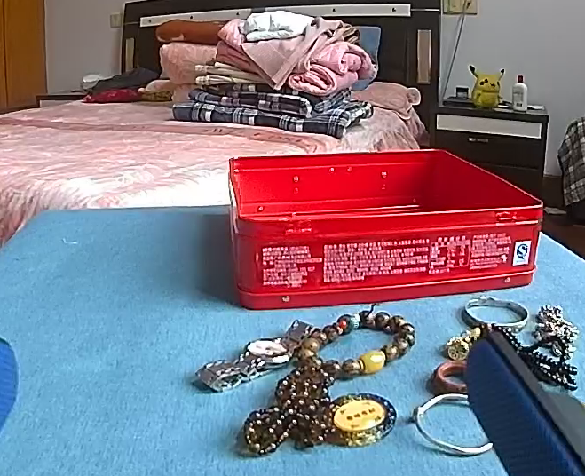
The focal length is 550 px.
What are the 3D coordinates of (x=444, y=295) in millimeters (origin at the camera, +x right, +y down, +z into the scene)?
(119, 46, 416)

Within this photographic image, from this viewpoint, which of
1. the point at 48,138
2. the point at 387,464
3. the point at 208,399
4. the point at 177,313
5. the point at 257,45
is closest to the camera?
the point at 387,464

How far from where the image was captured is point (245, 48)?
1610 millimetres

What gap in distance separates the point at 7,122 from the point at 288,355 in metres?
1.988

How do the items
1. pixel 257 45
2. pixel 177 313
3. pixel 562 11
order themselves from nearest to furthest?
pixel 177 313, pixel 257 45, pixel 562 11

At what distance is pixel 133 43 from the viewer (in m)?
3.192

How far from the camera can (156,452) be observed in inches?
9.73

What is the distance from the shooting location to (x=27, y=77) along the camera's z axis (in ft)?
11.525

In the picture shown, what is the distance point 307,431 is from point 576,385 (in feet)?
0.536

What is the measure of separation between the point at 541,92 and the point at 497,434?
103.50 inches

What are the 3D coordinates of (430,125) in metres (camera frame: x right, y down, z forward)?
(0.640, -0.507, 2.429)

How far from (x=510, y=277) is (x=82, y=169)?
2.896ft

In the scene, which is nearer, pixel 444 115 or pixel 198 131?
pixel 198 131

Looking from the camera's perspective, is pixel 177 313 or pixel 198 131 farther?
pixel 198 131

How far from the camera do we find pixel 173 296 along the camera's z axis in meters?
0.415

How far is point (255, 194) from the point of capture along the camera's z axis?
60.0 centimetres

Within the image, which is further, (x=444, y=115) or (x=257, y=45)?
(x=444, y=115)

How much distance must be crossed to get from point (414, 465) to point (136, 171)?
88.7 cm

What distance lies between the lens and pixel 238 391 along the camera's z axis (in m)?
0.300

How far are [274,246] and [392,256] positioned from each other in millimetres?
88

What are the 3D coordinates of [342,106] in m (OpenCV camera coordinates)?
(0.158, -0.408, 1.665)

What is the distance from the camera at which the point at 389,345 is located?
1.074 feet

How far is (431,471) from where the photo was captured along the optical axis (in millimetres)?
236
